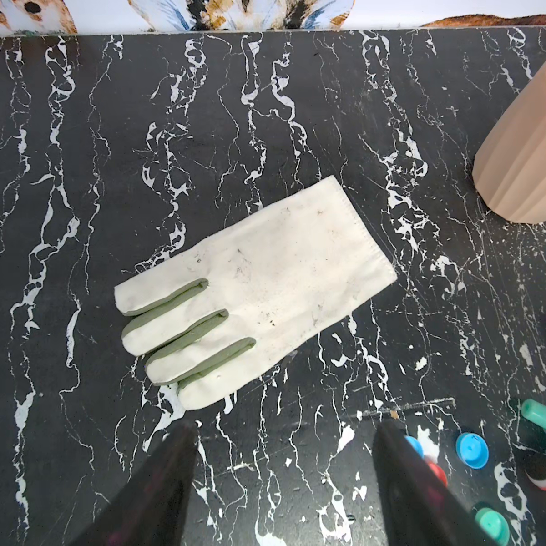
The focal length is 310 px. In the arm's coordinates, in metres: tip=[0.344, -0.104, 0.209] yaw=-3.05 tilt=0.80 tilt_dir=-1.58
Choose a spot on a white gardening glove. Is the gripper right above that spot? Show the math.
White gardening glove: at (258, 288)
Spot straight below the gripper: (267, 397)
Gap right in the picture: about -0.012 m
Gap up in the picture: about 0.093 m
Picture right, in the arm's axes = (cos(yaw), sin(yaw)) = (cos(-3.05), sin(-3.05)) = (-0.996, -0.091)
Picture up, in the arm's axes = (-sin(yaw), cos(yaw)) = (0.091, -0.996)
Move = gap right * picture right + gap up * picture up = -0.012 * (-0.996, -0.091) + 0.093 * (0.091, -0.996) = (0.020, -0.092) m
Goal = tip + move = (0.344, -0.104) + (0.020, -0.092) = (0.364, -0.196) m
Length of the move = sqrt(0.020^2 + (-0.092)^2) = 0.094 m
Lined up (within 0.02 m)? 0.094 >= 0.02, so no
